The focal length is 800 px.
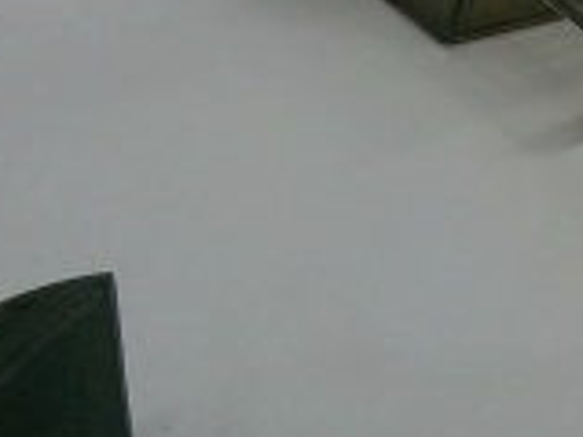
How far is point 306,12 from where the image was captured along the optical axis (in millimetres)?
291

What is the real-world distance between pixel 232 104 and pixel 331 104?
3.0cm

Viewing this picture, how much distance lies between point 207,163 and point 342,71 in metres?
0.066

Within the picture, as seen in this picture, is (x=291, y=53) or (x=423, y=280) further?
(x=291, y=53)

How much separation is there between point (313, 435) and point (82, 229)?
7.8 cm

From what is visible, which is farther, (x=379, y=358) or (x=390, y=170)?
(x=390, y=170)

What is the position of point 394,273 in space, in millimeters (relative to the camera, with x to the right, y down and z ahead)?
(26, 14, 197)

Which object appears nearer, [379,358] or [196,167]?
[379,358]

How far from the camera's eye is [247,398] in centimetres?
16.7

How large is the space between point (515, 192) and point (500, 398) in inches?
2.97

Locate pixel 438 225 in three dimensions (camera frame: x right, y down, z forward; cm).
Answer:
(4.0, 0.2, 21.2)

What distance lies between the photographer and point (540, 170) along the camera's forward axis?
0.235 meters

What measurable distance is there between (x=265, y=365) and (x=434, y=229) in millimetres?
65

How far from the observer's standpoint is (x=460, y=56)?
0.280 m

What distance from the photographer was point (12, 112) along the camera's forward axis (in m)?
0.233

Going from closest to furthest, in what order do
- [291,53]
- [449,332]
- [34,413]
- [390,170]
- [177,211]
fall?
[34,413]
[449,332]
[177,211]
[390,170]
[291,53]

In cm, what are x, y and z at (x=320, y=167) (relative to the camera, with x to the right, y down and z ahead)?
(0.9, -1.4, 22.7)

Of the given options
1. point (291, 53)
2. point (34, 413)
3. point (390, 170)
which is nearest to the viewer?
point (34, 413)

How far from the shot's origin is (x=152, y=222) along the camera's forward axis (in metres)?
0.204

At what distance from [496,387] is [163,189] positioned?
99mm

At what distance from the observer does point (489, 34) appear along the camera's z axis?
0.292 metres

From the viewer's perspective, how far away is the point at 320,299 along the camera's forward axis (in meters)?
0.189

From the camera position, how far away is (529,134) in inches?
9.82
